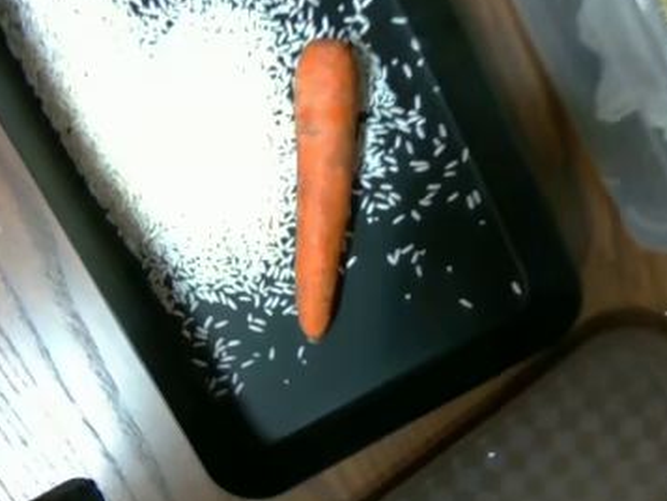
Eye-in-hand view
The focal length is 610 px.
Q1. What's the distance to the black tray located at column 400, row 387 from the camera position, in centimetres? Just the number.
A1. 30.3

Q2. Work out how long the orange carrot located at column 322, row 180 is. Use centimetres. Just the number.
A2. 12.9

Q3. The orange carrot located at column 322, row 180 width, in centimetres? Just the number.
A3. 2.3

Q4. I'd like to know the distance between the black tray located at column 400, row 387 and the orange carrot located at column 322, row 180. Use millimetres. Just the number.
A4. 109

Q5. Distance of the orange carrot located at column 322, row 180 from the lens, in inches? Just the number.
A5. 10.4

